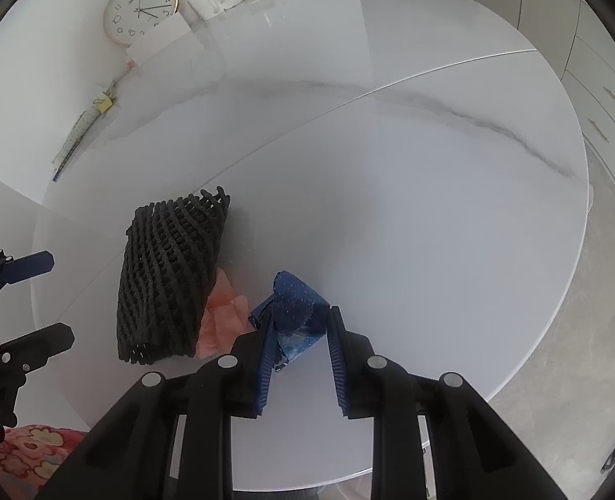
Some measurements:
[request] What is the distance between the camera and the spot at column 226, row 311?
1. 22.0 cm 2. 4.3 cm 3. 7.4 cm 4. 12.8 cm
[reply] 4
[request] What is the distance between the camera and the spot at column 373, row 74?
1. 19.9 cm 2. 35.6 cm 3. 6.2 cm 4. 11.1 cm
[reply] 1
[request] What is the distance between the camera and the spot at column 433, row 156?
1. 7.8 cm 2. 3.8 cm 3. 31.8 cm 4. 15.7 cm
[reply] 4
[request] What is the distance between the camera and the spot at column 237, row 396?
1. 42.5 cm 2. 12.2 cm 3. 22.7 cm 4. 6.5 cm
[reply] 4
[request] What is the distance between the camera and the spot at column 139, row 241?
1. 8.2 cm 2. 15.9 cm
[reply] 2
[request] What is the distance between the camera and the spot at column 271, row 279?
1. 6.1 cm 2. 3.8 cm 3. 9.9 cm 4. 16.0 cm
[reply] 4
